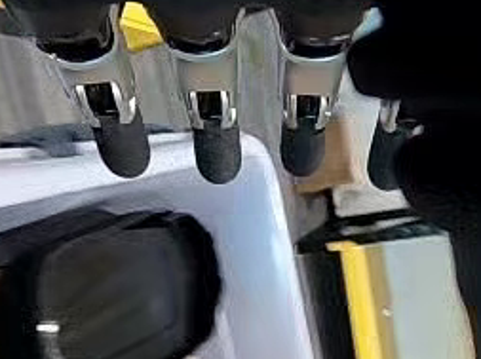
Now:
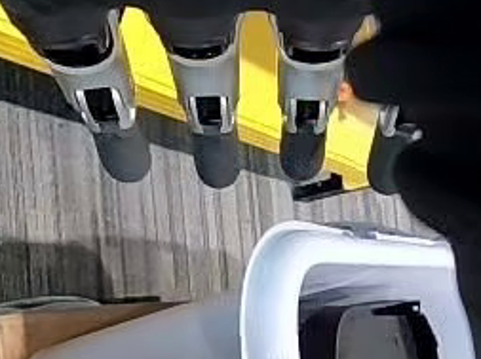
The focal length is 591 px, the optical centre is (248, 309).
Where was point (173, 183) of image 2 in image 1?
out of view
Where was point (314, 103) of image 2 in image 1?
on the gripper
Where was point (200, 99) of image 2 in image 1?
on the gripper
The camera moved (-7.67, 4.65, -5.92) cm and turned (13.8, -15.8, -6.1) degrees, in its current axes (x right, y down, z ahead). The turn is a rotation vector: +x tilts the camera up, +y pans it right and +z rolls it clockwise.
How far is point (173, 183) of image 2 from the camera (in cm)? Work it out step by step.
Match in image 1: out of view, so can't triangulate
Depth by eye: about 85.0 cm
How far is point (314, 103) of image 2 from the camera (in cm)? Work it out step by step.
Match in image 1: it moves with the camera, so can't triangulate
Depth by eye: about 15.9 cm
